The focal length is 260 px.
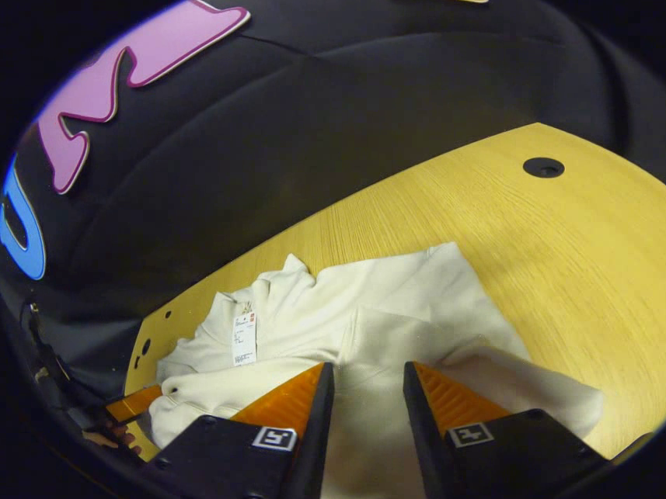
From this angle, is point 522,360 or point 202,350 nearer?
point 522,360

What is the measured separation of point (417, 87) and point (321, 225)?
0.876 ft

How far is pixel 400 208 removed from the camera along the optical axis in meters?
0.30

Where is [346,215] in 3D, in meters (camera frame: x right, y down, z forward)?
(0.020, -0.056, 0.353)

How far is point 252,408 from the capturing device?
82mm

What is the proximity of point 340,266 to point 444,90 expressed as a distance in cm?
30.5

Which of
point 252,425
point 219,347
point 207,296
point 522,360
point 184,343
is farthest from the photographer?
point 207,296

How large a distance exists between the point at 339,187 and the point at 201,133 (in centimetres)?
22.0

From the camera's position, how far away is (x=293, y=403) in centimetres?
9.0

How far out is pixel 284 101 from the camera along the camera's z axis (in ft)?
0.78

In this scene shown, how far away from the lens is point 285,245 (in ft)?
1.25

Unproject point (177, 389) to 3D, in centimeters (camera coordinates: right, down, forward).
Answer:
(-19.0, 18.2, 20.3)

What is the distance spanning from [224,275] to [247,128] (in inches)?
11.53

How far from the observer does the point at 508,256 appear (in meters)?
0.17

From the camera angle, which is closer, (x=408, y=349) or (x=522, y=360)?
(x=522, y=360)

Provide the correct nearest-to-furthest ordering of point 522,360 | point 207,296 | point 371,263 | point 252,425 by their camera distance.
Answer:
point 252,425
point 522,360
point 371,263
point 207,296

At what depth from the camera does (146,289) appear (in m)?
0.45

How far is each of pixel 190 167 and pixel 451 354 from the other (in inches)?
14.21

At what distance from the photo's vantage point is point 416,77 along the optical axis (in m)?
0.23

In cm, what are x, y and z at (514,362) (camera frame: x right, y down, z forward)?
(10.6, 7.6, 10.3)

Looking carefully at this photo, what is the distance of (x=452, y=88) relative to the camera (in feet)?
0.81

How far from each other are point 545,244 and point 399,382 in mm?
178
